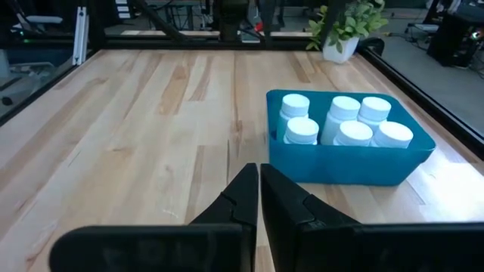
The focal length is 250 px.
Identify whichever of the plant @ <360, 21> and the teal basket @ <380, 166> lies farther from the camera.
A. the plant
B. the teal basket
A.
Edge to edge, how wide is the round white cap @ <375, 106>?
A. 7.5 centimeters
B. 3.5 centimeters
B.
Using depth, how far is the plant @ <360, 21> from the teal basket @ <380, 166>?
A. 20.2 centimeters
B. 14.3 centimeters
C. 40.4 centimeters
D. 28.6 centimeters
C.
